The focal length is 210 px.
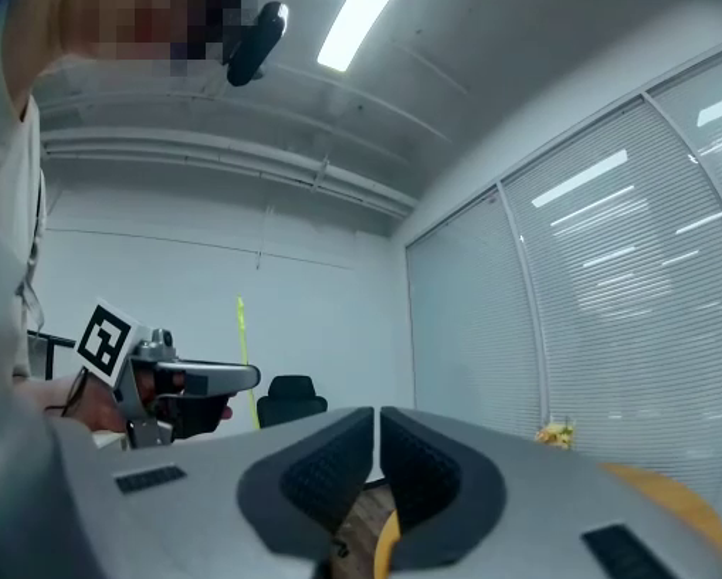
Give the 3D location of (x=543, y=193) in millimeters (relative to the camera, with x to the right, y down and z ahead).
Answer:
(1026, -563, 929)

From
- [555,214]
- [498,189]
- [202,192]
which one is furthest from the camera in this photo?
[202,192]

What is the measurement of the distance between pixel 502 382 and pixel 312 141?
283.3 cm

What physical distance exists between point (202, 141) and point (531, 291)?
242.8 cm

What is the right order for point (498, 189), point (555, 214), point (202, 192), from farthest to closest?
point (202, 192)
point (498, 189)
point (555, 214)

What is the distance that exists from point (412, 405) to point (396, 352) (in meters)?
0.51

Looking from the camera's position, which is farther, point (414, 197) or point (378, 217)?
point (378, 217)

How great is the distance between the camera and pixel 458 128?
1557mm

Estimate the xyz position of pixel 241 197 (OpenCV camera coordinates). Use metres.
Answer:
(-1.155, -0.893, 1.870)

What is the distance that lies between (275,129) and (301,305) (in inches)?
78.83

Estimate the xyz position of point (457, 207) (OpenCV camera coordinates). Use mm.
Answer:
(736, -638, 1513)

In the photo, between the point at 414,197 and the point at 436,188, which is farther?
the point at 414,197

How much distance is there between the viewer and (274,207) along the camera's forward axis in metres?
1.97

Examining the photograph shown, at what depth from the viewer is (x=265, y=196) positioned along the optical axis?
1974 mm

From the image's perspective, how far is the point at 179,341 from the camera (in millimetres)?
1348

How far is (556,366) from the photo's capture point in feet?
2.56

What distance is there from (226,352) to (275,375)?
1.390 ft

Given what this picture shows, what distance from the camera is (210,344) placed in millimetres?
1436

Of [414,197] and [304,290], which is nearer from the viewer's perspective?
[304,290]

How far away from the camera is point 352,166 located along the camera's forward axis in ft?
7.43

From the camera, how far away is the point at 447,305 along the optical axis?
1.54 meters

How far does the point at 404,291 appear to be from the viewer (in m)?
2.02

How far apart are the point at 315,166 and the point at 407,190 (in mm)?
1051
